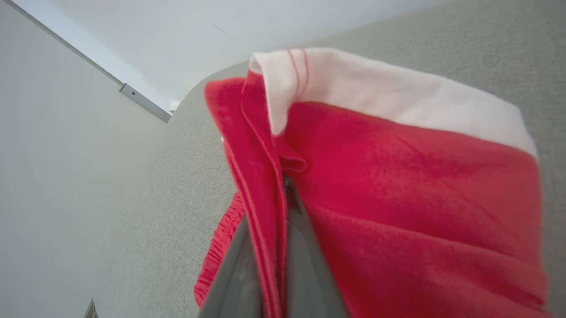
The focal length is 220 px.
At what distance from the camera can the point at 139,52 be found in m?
0.598

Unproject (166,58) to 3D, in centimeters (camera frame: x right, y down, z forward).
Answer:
(-30.8, -26.3, 57.6)

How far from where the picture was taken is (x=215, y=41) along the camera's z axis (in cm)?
47.1

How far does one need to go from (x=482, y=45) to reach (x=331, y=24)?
0.758 ft

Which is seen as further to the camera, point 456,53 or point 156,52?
point 156,52

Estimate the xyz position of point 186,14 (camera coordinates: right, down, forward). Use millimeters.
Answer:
(-195, -291, 441)

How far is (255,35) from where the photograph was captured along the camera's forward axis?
423mm

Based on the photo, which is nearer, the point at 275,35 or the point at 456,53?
the point at 456,53

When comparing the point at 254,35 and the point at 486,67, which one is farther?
the point at 254,35

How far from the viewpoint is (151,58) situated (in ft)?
1.974

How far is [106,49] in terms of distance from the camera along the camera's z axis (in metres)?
0.634

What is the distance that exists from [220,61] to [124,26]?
10.69 inches

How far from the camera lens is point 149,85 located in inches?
28.15

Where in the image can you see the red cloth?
(397,176)

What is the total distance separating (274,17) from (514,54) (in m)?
0.336

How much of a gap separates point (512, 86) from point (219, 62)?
51.4cm

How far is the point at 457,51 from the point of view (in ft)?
0.608

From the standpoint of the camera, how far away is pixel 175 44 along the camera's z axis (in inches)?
20.65
